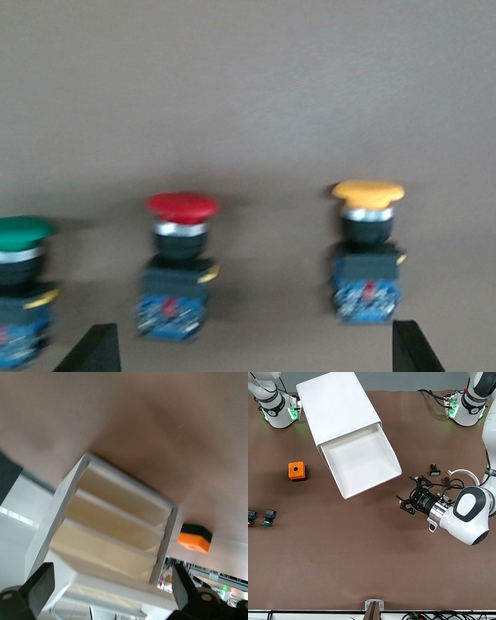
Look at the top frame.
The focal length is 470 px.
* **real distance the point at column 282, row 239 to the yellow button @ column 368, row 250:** 5.2 cm
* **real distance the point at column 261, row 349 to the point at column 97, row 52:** 20.3 cm
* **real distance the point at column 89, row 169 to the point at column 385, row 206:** 17.4 cm
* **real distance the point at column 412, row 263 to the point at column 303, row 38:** 15.4 cm
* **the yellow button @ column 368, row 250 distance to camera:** 26.5 cm
